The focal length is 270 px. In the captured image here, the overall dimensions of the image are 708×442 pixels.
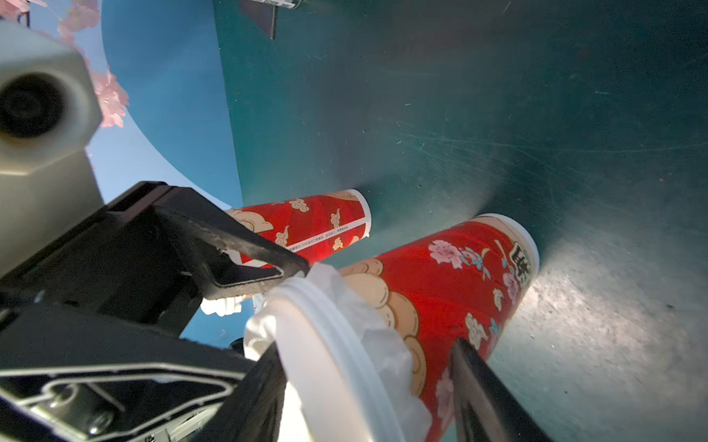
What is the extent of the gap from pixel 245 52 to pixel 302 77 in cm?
21.5

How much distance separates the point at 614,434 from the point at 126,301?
11.75 inches

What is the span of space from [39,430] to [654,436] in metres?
0.309

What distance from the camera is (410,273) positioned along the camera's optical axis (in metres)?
0.117

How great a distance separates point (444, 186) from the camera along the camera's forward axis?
234 millimetres

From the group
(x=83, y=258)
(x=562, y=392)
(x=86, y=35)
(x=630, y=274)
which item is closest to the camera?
(x=83, y=258)

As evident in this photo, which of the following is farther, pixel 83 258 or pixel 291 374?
pixel 83 258

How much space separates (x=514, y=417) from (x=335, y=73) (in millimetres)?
327

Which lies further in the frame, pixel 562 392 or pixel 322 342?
pixel 562 392

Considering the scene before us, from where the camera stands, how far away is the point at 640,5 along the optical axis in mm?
124

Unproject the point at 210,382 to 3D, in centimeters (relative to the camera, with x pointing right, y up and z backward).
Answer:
(-5.3, -5.5, -10.4)

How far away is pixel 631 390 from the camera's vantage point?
0.167 m

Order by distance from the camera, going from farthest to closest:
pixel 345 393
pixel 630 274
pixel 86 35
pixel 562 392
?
1. pixel 86 35
2. pixel 562 392
3. pixel 630 274
4. pixel 345 393

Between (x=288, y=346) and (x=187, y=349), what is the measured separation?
0.041 m

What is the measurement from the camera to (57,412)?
100 millimetres

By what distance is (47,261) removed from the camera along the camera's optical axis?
0.112m

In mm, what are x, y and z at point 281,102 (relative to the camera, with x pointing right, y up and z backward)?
(-114, 178, -427)

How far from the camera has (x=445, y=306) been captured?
0.368 feet

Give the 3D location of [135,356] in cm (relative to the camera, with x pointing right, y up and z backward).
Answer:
(-7.4, -4.3, -9.7)

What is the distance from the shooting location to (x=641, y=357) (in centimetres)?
16.0

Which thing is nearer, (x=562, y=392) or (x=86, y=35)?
(x=562, y=392)

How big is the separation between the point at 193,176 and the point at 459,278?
0.707m

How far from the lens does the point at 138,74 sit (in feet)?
1.833
